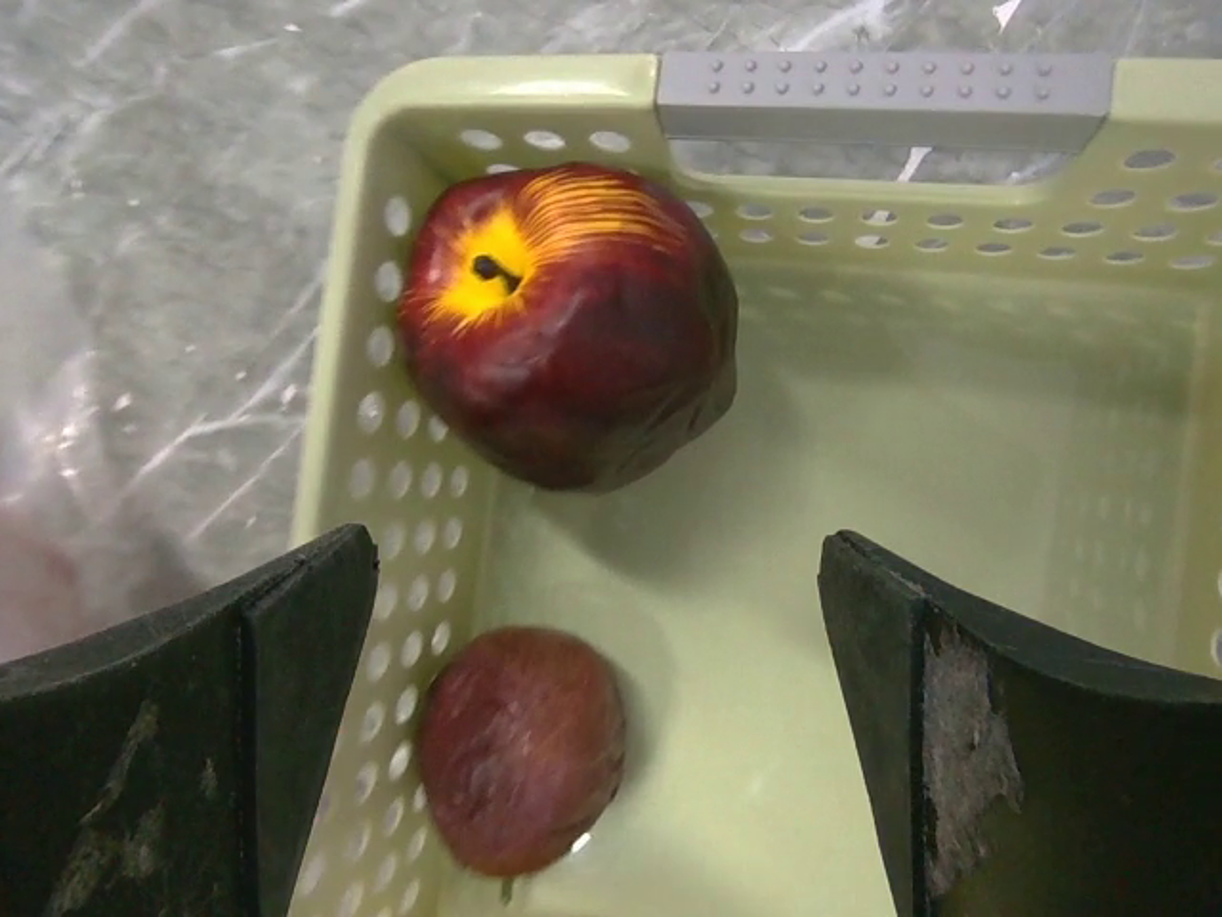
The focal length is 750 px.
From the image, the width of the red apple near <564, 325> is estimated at 73 millimeters.
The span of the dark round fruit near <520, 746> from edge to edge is 55 millimeters.
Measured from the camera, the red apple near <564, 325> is 142 millimeters away.
